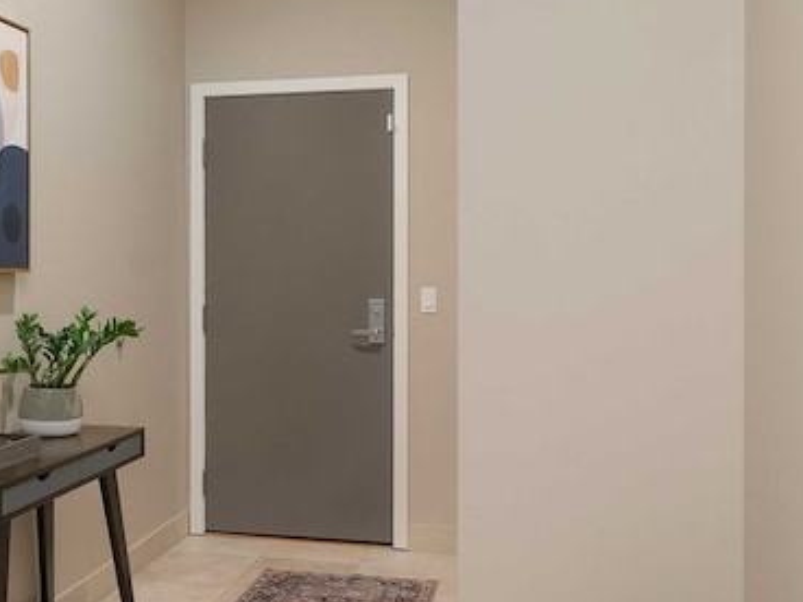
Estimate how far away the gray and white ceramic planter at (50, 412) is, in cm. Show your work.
Endpoints: (18, 412), (82, 412)
Physical size: about 19.2 cm
Size in the image = 82 - 18 = 64 px
Focal length: about 1130 px
Distance = focal length * physical size / size in the image = 1130 * 19.2 / 64 = 339.0 cm
